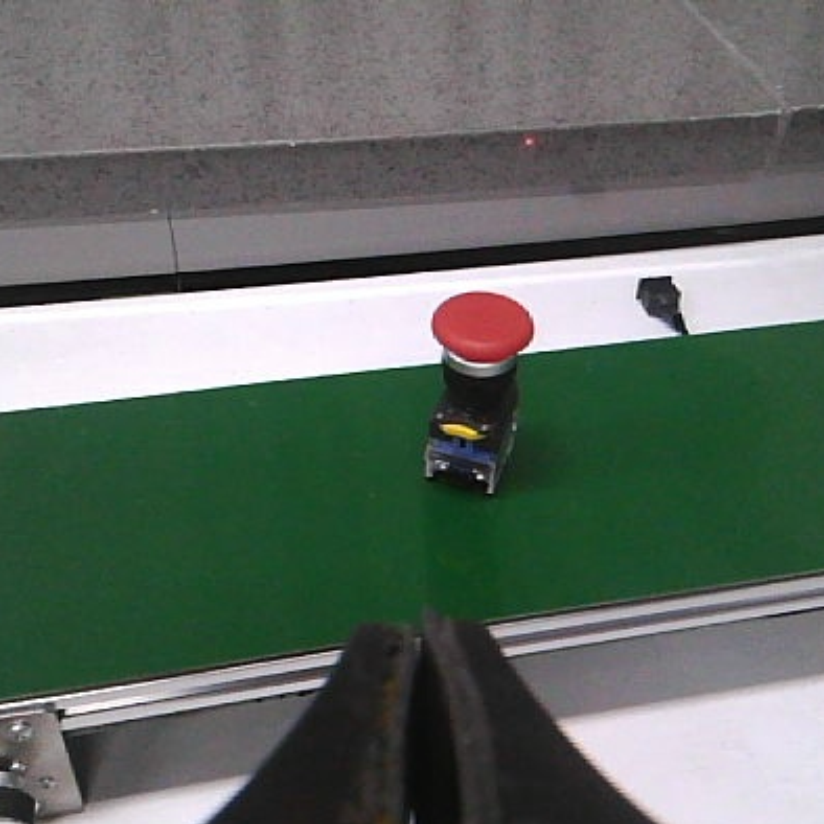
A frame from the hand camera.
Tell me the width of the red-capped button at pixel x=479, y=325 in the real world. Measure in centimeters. Just about 3.5 cm.
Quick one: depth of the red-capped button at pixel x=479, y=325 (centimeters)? 36.7 cm from the camera.
